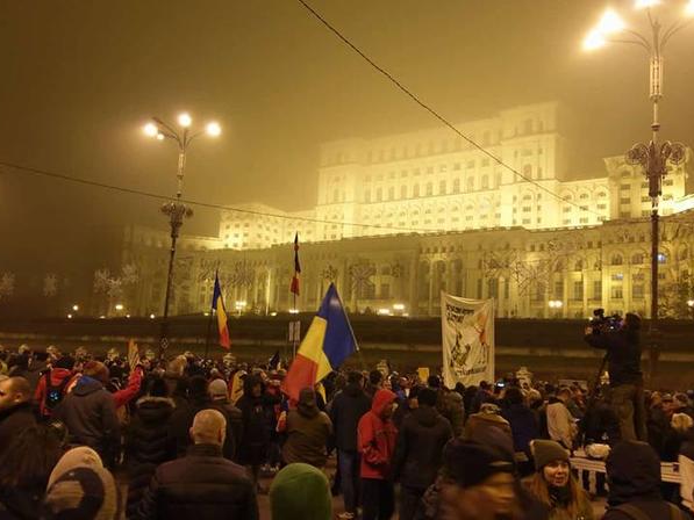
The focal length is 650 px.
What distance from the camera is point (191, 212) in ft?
83.2

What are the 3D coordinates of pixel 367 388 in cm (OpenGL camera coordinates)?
(38, -235, -1190)

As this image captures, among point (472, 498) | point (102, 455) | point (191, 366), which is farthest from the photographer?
point (191, 366)

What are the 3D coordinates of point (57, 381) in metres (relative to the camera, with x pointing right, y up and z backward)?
(-4.28, -1.80, -9.48)

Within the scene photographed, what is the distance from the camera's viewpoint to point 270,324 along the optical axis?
55591 millimetres

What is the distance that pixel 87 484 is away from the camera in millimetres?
2819

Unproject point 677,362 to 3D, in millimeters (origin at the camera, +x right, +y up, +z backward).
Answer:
(18600, -5809, -37329)

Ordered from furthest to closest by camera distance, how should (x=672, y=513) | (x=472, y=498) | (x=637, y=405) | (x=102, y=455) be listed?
(x=637, y=405), (x=102, y=455), (x=672, y=513), (x=472, y=498)

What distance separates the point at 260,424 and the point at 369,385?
8.83 ft

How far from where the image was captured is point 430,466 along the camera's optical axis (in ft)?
24.3

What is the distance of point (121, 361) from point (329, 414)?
1092cm

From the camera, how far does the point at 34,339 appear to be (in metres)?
62.2

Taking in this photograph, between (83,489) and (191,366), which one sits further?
(191,366)

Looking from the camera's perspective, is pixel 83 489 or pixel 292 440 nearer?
pixel 83 489

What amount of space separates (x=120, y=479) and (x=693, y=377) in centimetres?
3234

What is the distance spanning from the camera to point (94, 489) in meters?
2.82

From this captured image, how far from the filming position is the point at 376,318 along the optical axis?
2392 inches

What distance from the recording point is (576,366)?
129ft

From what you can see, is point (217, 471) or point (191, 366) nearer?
point (217, 471)

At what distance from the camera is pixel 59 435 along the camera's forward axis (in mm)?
5006

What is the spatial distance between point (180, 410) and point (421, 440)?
2747 mm

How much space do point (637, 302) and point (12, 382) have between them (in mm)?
83921

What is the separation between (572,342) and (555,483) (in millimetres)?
40378
